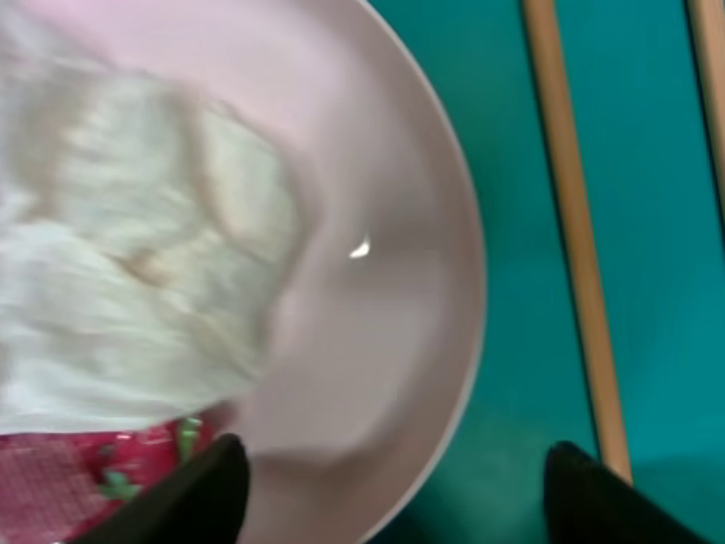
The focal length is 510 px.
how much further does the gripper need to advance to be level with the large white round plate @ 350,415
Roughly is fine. That'd be 0.04 metres.
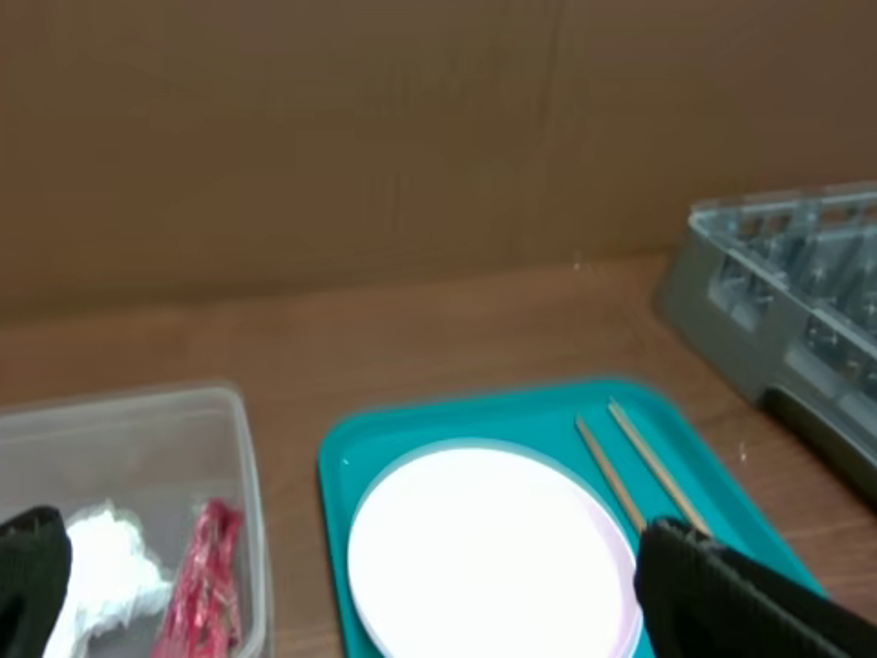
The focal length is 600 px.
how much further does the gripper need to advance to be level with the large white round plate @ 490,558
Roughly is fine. That'd be 0.22 metres.
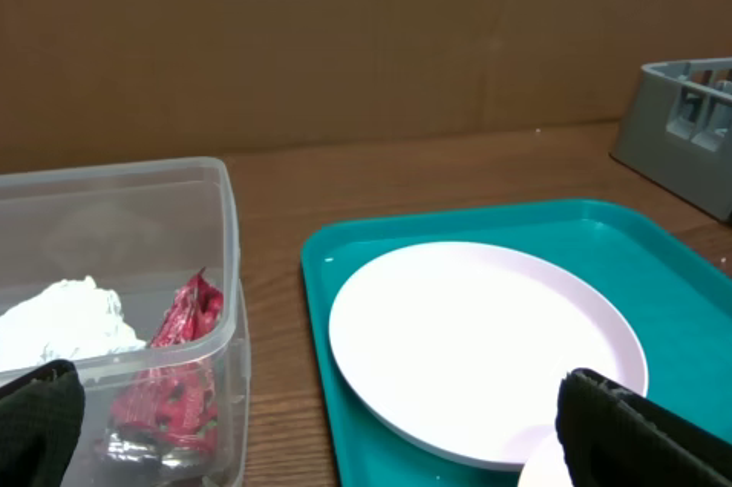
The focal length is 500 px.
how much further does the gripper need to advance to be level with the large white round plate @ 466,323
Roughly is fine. That'd be 0.20 metres.
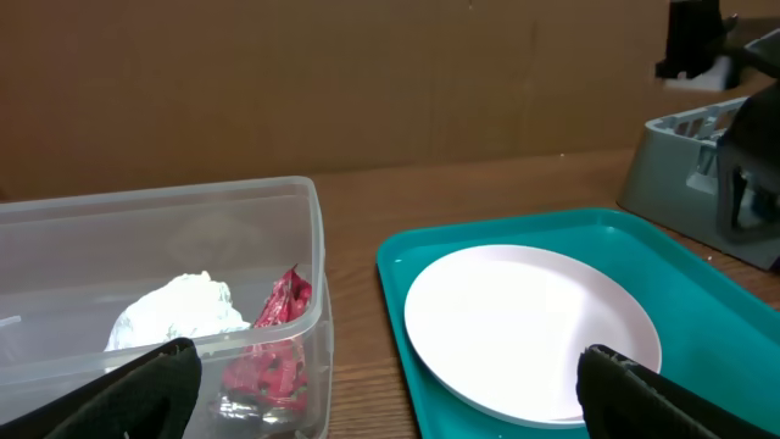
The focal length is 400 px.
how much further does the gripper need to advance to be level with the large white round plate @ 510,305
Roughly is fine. That'd be 0.20 metres.
